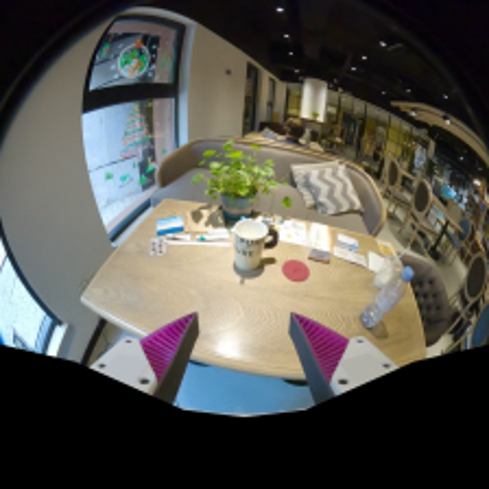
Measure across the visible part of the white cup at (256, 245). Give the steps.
Physical span ≈ 13.4 cm
Edge pixels: (256, 221), (256, 267)
Span in the image = 267 - 221 = 46 px
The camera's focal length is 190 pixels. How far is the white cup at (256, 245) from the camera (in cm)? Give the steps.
Depth = focal length · physical span / span in the image = 190 · 13.4 / 46 = 55.3 cm
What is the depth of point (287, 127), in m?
1.619
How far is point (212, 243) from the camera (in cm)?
65.5
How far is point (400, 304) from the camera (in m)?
0.480
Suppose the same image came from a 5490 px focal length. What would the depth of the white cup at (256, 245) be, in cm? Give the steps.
Depth = focal length · physical span / span in the image = 5490 · 13.4 / 46 = 1599.3 cm
